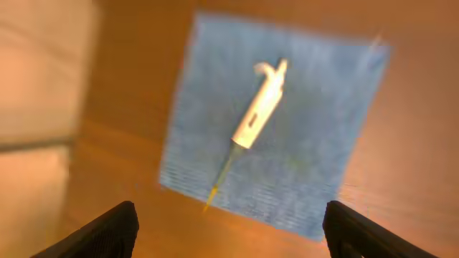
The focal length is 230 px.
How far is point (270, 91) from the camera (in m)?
0.290
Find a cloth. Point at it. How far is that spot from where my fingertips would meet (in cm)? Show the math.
Where the fingertips would meet: pixel (225, 216), depth ~ 9.6 cm
Cloth: pixel (315, 143), depth ~ 30.4 cm
Ahead = object depth - fingertip depth = 30.4 - 9.6 = 20.8 cm
Right of the fingertips ~ 11.7 cm
Down from the fingertips ~ -1.8 cm
Total distance = sqrt(ahead**2 + right**2 + down**2) = sqrt(20.8**2 + 11.7**2 + (-1.8)**2) = 23.9 cm
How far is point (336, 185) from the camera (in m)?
0.310
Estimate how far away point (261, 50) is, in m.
0.295
